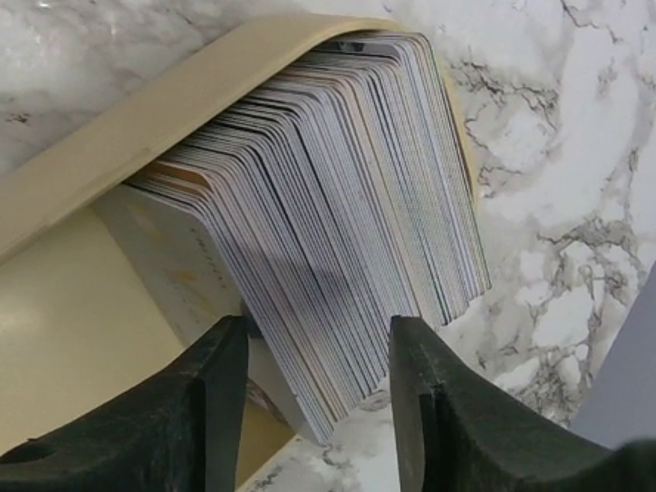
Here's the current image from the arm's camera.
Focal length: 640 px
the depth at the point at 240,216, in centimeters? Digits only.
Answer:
13.6
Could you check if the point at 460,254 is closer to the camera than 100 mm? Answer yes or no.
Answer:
no
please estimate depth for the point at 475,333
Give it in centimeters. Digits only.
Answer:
30.8
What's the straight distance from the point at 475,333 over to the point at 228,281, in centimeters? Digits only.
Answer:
19.3
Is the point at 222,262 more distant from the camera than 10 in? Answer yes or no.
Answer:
no
